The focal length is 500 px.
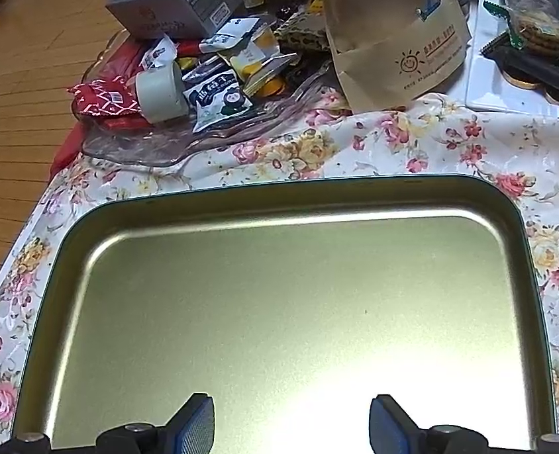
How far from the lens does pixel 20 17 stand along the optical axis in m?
1.584

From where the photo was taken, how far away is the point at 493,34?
0.412 m

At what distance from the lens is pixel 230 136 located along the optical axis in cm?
37.8

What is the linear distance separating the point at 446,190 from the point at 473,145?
2.37 inches

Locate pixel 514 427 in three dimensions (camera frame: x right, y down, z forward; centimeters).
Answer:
(13.3, 11.0, 23.9)

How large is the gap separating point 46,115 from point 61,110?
0.159ft

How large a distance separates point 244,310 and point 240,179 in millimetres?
108

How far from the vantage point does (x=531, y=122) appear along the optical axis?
1.077ft

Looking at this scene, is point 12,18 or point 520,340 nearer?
point 520,340

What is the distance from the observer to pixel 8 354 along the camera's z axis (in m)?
0.329

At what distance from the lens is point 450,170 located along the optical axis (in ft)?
1.159

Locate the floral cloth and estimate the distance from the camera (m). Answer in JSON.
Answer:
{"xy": [507, 150], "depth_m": 0.343}

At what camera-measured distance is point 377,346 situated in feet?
0.936

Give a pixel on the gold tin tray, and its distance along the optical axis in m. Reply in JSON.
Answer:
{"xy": [288, 203], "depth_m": 0.344}

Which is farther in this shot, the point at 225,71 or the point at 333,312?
the point at 225,71

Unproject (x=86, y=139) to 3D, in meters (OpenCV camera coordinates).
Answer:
(-0.170, -0.081, 0.411)

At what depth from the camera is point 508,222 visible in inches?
11.60

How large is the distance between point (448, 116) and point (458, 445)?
0.994 feet

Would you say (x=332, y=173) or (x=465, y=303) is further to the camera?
(x=332, y=173)
